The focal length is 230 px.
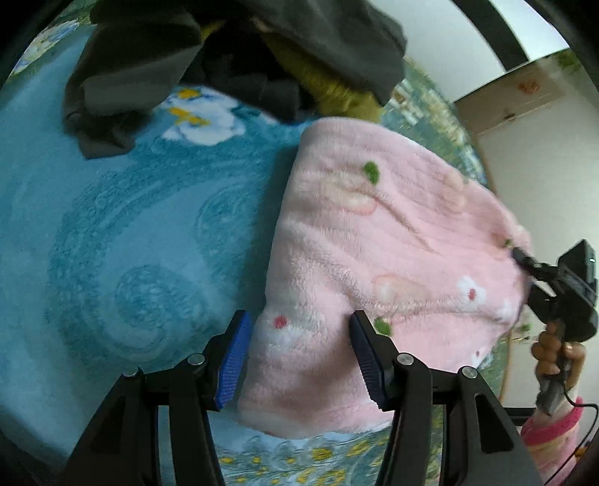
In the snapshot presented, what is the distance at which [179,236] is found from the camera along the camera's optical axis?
6.43 inches

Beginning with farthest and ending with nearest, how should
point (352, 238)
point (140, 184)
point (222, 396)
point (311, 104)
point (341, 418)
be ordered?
point (311, 104), point (140, 184), point (352, 238), point (341, 418), point (222, 396)

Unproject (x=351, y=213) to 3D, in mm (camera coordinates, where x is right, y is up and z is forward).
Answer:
(31, 27, 132)

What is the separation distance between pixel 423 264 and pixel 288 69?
0.251 metres

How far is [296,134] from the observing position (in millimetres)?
239

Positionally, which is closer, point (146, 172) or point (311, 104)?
point (146, 172)

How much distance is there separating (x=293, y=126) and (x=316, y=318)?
0.229 meters

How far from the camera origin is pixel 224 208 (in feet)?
0.608

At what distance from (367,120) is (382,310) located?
11.81 inches

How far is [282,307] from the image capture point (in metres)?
0.111

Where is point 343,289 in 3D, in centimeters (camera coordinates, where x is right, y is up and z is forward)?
(2.3, -1.6, 11.7)

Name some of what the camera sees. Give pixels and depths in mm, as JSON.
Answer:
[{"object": "blue patterned bedspread", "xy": [124, 232], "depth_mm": 141}, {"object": "pink fleece garment", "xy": [378, 239], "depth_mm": 132}]

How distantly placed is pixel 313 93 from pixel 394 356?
0.278 metres

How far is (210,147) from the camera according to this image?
0.627ft

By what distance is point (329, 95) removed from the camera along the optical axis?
0.220 metres

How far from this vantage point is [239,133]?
207 mm

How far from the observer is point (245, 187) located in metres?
0.199

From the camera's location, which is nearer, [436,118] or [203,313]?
[203,313]
